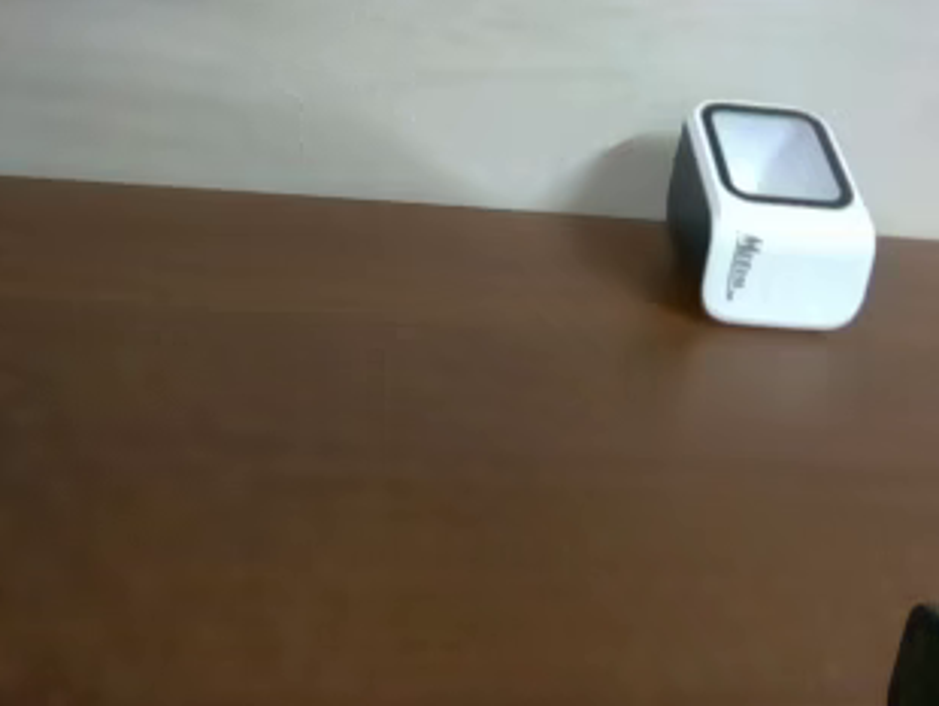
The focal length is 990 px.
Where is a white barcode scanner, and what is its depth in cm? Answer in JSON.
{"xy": [767, 213], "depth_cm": 50.9}
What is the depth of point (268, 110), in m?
0.602
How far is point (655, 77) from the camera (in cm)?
60.4
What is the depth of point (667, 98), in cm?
61.0
